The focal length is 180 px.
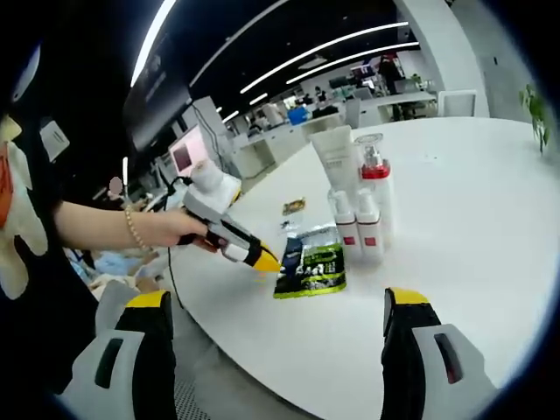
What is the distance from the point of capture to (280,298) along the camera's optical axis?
0.874 ft

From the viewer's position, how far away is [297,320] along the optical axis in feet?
0.72

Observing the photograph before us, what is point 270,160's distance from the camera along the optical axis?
13.170ft

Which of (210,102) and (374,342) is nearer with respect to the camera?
(374,342)

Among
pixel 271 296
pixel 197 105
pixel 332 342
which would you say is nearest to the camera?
pixel 332 342

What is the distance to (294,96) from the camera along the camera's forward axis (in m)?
4.88

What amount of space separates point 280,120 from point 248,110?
3.928 ft

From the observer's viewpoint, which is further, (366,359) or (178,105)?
(178,105)

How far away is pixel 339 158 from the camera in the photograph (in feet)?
0.74

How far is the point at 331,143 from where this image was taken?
0.728ft

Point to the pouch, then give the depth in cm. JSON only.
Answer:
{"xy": [311, 261], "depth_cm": 30.5}

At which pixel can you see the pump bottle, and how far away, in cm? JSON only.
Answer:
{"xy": [376, 188], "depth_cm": 20.7}

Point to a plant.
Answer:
(535,109)

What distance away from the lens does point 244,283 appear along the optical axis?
329 mm

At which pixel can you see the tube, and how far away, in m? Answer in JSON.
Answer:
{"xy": [337, 157], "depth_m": 0.228}

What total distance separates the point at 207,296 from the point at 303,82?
20.102 ft

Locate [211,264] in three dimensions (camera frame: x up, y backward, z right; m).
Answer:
(-0.136, -0.440, -0.168)

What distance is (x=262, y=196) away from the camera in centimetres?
67.3

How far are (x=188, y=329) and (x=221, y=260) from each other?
193 millimetres

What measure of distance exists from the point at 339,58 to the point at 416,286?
610.5 centimetres

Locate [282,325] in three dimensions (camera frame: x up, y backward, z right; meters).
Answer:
(-0.158, -0.224, 0.007)
